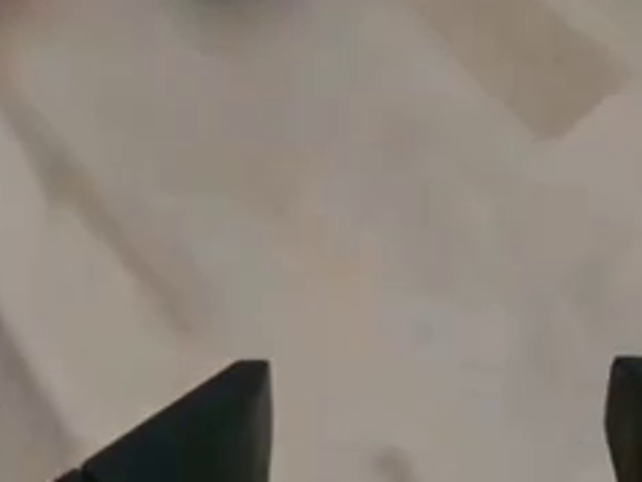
[INFO] point (367, 66) distance to camera: 13.5 inches
[INFO] estimated depth of point (223, 383): 3.8 inches
[INFO] point (356, 331) depth value: 11.4 inches
[INFO] distance camera to point (353, 220): 12.2 inches
[INFO] camera depth of point (182, 228): 12.4 inches
[INFO] 3D distance between point (472, 293) and point (223, 383): 8.0 inches
[INFO] depth to point (472, 293): 11.4 inches
[INFO] point (285, 339) observed depth: 11.4 inches
